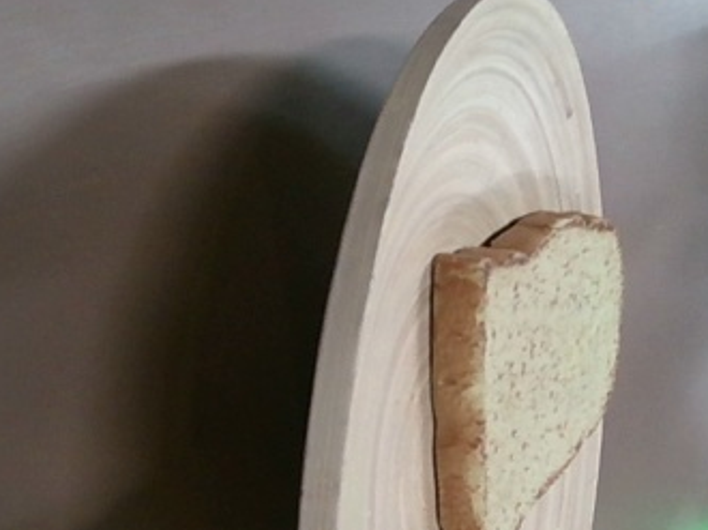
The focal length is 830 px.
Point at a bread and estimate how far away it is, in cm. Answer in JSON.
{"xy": [522, 303], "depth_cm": 26.5}
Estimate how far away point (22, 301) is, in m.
0.189
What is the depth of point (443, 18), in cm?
20.6
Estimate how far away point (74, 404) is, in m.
0.201
